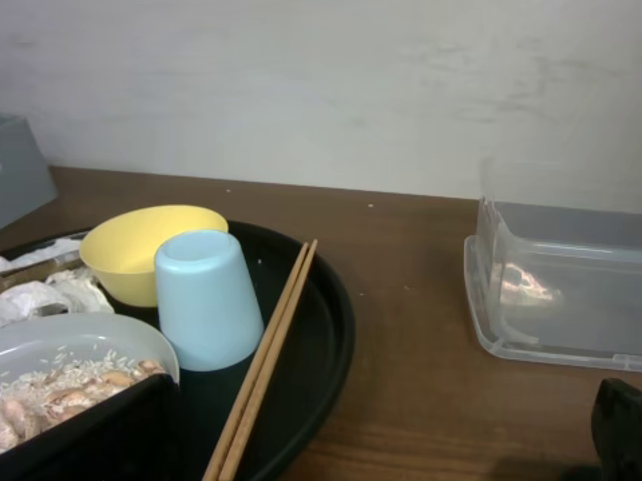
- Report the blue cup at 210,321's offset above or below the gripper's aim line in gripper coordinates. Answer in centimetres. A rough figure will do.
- It's 11cm down.
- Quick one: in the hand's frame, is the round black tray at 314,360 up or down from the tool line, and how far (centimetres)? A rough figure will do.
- Move the gripper 15cm down.
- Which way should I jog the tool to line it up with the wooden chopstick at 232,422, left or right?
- Left.
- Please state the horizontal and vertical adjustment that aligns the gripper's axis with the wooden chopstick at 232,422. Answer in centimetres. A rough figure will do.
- Move the gripper 10cm left and 14cm down.
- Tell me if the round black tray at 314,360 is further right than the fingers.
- Nope.
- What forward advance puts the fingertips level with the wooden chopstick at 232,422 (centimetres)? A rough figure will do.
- Looks like 12cm.
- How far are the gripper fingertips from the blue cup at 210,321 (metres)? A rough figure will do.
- Distance is 0.24m.
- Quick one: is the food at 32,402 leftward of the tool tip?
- Yep.
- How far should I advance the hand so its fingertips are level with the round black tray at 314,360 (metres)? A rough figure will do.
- 0.19m along the approach axis.
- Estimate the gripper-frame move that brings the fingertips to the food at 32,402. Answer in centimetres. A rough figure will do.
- It's 22cm left, 14cm down and 13cm forward in the gripper's frame.
